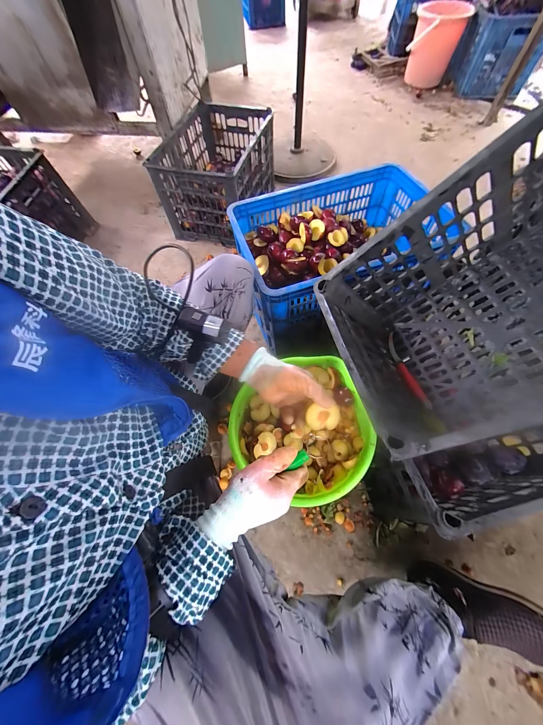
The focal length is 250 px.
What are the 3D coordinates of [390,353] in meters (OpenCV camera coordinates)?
(0.290, -0.022, 0.597)

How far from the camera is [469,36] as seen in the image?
4.335 feet

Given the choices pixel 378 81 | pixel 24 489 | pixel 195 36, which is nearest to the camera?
pixel 24 489

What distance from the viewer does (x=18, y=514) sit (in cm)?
16.7

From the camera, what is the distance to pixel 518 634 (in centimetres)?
39.8

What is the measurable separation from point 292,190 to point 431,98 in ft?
5.625

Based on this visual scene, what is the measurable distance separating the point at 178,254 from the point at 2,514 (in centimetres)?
106.4

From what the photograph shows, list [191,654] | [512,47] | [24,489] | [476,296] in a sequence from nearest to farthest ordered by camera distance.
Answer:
[24,489]
[191,654]
[476,296]
[512,47]

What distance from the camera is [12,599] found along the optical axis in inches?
6.26

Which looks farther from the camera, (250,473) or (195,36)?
(195,36)

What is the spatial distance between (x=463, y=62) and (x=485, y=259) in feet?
6.099

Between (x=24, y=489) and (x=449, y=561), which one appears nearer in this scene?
(x=24, y=489)

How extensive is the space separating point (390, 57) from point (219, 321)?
8.159ft

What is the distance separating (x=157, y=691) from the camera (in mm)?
240

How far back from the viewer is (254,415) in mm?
504

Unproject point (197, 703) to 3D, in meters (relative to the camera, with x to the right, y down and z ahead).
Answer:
(-0.069, 0.319, 0.230)

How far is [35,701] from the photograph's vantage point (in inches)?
6.49

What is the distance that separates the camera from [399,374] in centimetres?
58.4

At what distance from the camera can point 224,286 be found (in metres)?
0.492

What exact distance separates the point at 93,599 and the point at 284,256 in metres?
0.722

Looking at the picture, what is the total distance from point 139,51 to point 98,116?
276 millimetres

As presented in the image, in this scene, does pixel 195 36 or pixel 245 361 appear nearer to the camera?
pixel 245 361

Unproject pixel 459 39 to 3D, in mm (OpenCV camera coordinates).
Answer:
(1035, -1780, 1352)
